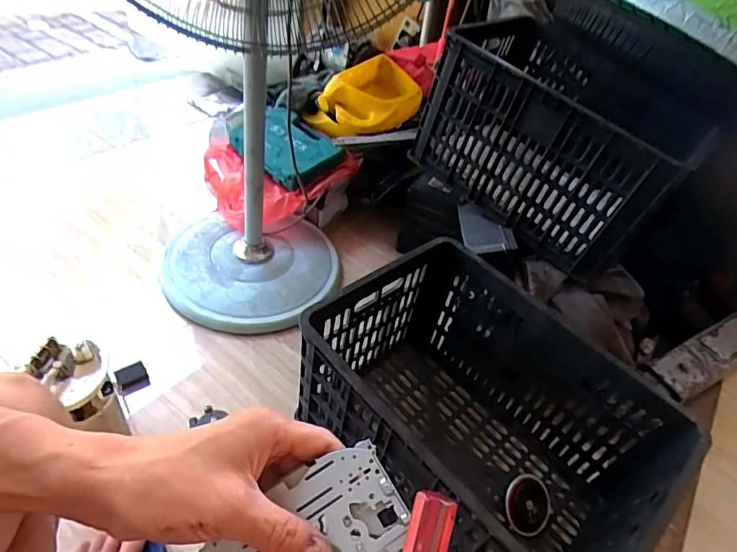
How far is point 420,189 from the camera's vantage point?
1087 millimetres

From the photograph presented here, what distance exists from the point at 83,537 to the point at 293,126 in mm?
892

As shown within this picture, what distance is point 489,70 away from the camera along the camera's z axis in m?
0.814

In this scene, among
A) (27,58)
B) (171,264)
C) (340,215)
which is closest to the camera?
(171,264)

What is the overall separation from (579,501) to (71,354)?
0.831 metres

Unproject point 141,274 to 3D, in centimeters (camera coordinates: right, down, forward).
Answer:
(-50.7, -0.2, 107.2)

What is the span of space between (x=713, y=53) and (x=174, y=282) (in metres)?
1.024

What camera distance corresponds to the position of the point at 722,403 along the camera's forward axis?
3.299 feet

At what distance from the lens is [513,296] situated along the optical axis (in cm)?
80.9

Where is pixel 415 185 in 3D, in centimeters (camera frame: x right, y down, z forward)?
(10.6, -20.6, 109.1)

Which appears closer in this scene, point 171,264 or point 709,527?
point 709,527

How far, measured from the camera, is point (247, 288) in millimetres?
1001

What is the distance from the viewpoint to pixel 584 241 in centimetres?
86.4

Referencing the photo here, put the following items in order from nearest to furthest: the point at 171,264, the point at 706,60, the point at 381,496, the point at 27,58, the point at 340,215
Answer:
the point at 381,496 < the point at 706,60 < the point at 171,264 < the point at 340,215 < the point at 27,58

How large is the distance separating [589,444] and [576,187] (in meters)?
0.431

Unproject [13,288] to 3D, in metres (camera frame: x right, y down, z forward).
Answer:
(-0.736, 0.026, 0.993)

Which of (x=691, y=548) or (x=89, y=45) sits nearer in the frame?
(x=691, y=548)

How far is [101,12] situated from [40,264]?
48.42 inches

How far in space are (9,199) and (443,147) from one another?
0.975m

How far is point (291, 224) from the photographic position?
1119 mm

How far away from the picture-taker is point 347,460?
0.287m

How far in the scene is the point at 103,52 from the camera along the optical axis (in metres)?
1.685

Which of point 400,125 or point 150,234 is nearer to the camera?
point 150,234
